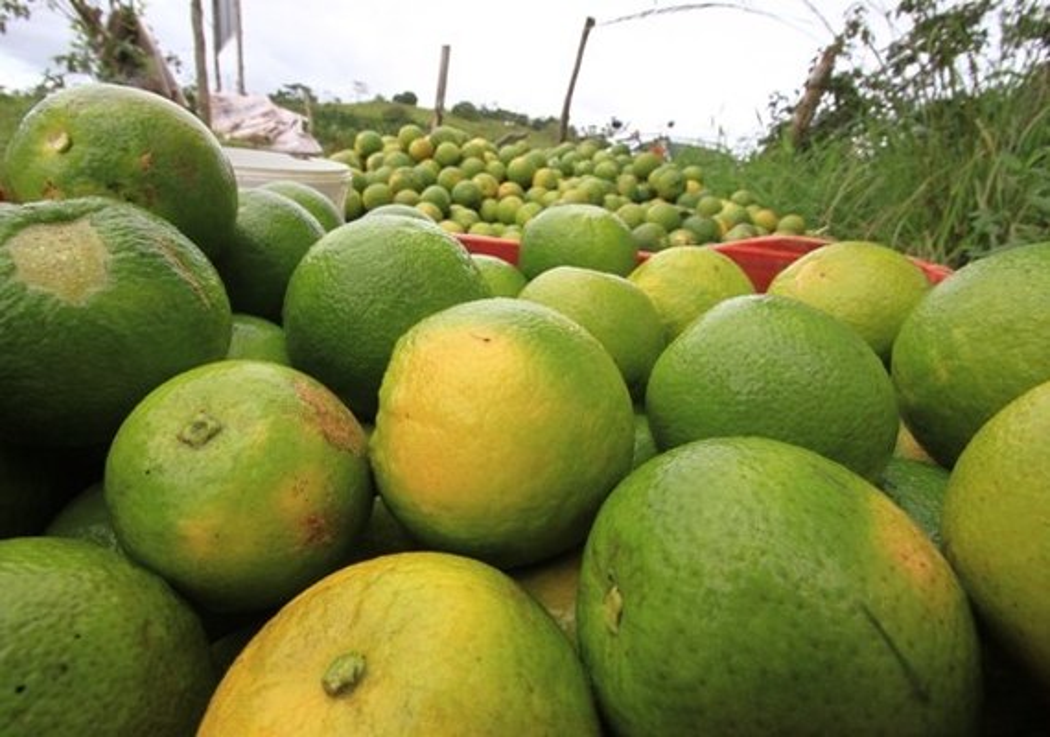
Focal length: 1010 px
Prompt: The citrus fruit at (500, 432) to the green orange at (240, 483), how far?
Response: 7.4 cm

Prompt: Not the length, the width: how wide is the green orange at (240, 483)?
Response: 7.4 cm

Prompt: To pick up the citrus fruit at (500, 432), how wide is it across?
Response: 7.5 cm

